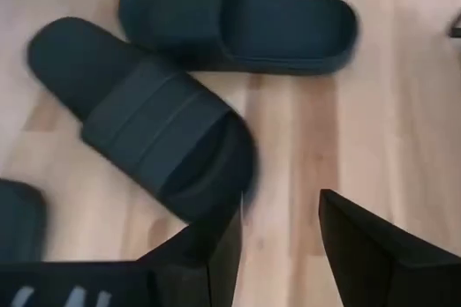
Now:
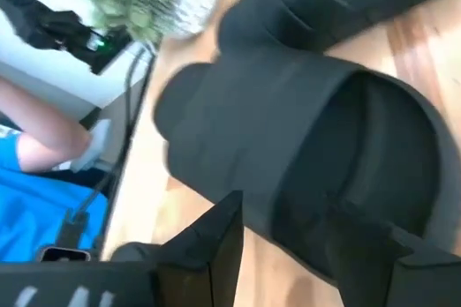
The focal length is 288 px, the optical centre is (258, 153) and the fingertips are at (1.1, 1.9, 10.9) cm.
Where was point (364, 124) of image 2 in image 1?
[220, 144]
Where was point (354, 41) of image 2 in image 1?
[225, 72]
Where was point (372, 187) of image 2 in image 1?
[216, 176]
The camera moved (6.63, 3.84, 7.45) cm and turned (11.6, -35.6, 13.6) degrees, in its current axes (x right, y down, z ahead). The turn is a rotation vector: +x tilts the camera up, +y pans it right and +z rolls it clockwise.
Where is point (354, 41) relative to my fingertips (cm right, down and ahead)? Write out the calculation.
In image 1: (225, 72)
Lens distortion: small
Corrected for the turn = (225, 72) rotated by (-11.6, 35.6, -13.6) degrees = (401, 116)
Shift in y = 116 − 41 = 75 px
Pixels from centre = 116 − 153 = -37 px
Depth = (focal length × move down − pixels from centre × move ahead) ÷ shift = (288 × 3.84 − (-37) × 7.45) ÷ 75 = (1105.92 − (-275.65)) ÷ 75 = 1381.57 ÷ 75 = 18.4 cm
Right of the camera = (x − centre x) × depth ÷ focal length = (354 − 258) × 18.4 ÷ 288 = 6.1 cm
Down from the camera = (y − centre y) × depth ÷ focal length = (41 − 153) × 18.4 ÷ 288 = -7.2 cm
From the fingertips = (right, down, depth) − fingertips = (6.1, -7.2, 18.4) − (1.1, 1.9, 10.9) = (5.0, -9.1, 7.5) cm
Between the fingers? no
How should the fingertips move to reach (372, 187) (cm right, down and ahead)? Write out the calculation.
In image 1: (216, 176)
Lens distortion: small
Corrected for the turn = (216, 176) rotated by (-11.6, 35.6, -13.6) degrees = (424, 231)
Shift in x = 424 − 372 = 52 px
Pixels from centre = 424 − 258 = 166 px
Depth = (focal length × move right − pixels from centre × move ahead) ÷ shift = (288 × 6.63 − 166 × 7.45) ÷ 52 = (1909.44 − 1236.7) ÷ 52 = 672.74 ÷ 52 = 12.9 cm
Right of the camera = (x − centre x) × depth ÷ focal length = (372 − 258) × 12.9 ÷ 288 = 5.1 cm
Down from the camera = (y − centre y) × depth ÷ focal length = (187 − 153) × 12.9 ÷ 288 = 1.5 cm
From the fingertips = (right, down, depth) − fingertips = (5.1, 1.5, 12.9) − (1.1, 1.9, 10.9) = (4.0, -0.4, 2.0) cm
Between the fingers? no
